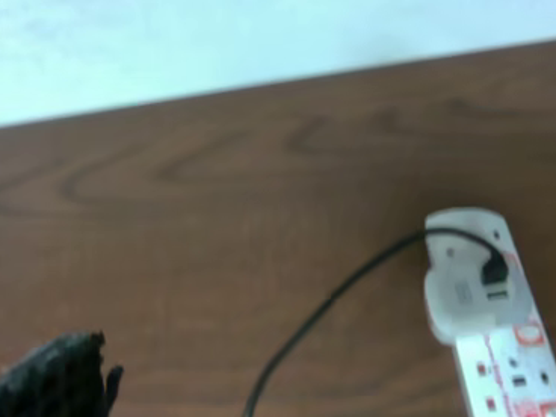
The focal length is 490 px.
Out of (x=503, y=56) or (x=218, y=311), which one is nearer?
(x=218, y=311)

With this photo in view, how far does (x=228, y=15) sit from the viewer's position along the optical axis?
1.598ft

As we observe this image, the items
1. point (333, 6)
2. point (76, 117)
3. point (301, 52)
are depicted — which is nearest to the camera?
point (333, 6)

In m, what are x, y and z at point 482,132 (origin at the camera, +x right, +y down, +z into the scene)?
(0.202, -0.075, 0.462)

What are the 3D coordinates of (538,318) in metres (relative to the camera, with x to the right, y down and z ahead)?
(0.191, 0.081, 0.346)

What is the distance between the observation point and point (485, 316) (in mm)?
317

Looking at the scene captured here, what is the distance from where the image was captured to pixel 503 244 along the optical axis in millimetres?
376

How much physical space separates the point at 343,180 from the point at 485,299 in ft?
0.61

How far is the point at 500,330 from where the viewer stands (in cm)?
32.3

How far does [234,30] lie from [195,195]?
0.569ft

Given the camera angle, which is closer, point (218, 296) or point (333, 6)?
point (218, 296)

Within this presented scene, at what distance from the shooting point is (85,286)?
1.522 feet

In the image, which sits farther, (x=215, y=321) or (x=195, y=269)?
(x=195, y=269)

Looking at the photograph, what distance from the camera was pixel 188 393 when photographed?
392 mm

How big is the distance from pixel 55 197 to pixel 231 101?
20.9 centimetres

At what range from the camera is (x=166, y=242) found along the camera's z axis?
18.51 inches

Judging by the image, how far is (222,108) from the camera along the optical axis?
0.55 metres

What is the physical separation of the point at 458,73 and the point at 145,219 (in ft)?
1.18

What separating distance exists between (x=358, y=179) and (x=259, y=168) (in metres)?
0.10

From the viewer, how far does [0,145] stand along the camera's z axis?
58.6 cm

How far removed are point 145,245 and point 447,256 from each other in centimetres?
27.3

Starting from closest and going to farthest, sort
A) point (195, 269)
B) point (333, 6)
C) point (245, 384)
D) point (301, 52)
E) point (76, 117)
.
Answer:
1. point (245, 384)
2. point (195, 269)
3. point (333, 6)
4. point (301, 52)
5. point (76, 117)

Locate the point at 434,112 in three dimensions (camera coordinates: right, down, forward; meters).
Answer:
(0.161, -0.099, 0.487)
